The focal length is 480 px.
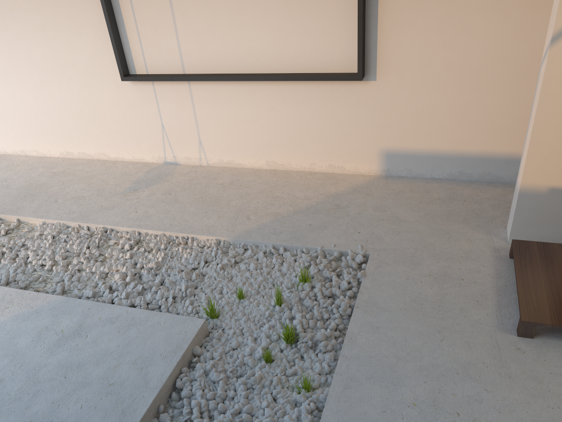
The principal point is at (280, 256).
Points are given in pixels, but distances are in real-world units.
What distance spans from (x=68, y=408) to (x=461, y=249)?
226 centimetres

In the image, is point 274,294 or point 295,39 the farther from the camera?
point 295,39

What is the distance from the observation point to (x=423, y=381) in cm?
211

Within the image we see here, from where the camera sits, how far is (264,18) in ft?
11.1

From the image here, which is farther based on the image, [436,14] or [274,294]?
[436,14]

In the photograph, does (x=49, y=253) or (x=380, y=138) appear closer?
(x=49, y=253)

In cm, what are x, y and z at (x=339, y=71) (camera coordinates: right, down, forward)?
(42, -131, 343)

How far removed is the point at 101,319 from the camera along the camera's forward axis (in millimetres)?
2552

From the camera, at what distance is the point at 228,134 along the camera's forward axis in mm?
4015

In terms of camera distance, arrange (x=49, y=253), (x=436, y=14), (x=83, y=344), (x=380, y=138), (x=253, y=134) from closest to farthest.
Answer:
(x=83, y=344) < (x=436, y=14) < (x=49, y=253) < (x=380, y=138) < (x=253, y=134)

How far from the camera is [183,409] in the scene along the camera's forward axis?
2085mm

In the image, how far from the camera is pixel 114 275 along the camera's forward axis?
3.00 m

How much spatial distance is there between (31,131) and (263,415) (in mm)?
3960

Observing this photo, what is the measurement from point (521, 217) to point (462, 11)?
1344mm

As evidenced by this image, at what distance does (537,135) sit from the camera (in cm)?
252

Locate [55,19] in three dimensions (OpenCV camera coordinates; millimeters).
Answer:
(-1824, -1915, 3913)

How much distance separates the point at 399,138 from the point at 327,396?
2215mm

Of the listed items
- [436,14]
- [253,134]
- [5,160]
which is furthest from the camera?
[5,160]

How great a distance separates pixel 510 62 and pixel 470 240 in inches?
46.8

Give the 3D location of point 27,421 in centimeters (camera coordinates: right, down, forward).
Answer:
(-107, 69, 204)

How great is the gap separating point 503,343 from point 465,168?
1.71 metres

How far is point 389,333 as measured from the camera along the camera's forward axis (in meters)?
2.37

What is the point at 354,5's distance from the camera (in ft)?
10.4
